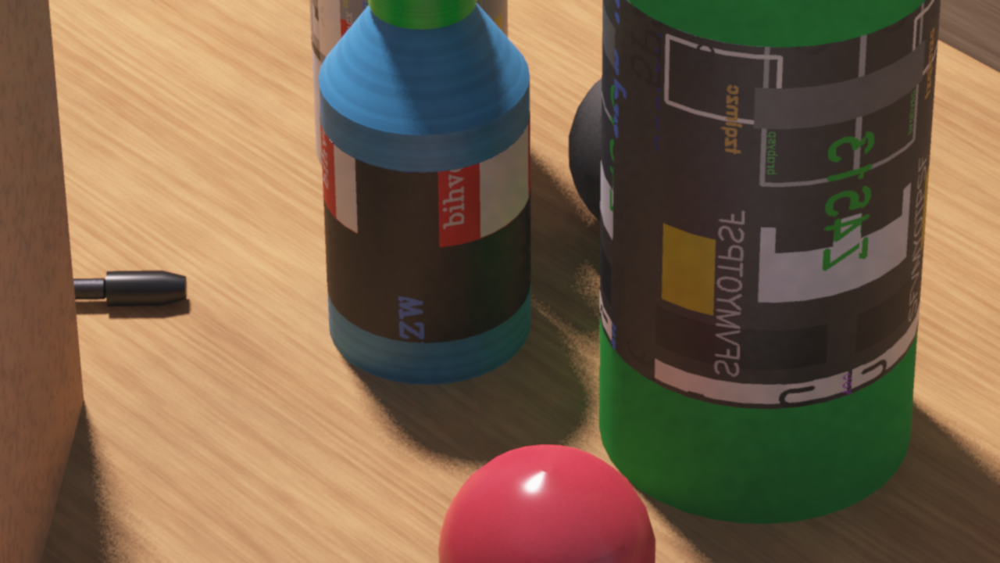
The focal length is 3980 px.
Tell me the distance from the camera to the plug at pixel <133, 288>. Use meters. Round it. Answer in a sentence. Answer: It's about 1.16 m away.
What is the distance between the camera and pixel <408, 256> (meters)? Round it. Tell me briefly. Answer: 1.11 m from the camera.
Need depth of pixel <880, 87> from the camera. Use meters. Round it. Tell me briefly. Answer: 1.01 m or so.
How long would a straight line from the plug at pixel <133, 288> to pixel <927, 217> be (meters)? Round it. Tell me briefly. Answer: About 0.24 m apart.
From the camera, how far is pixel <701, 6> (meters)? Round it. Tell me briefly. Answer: About 1.00 m from the camera.
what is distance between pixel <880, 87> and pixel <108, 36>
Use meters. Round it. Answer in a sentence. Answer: My estimate is 0.36 m.
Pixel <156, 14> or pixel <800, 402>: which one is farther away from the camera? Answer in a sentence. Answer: Pixel <156, 14> sits farther back.
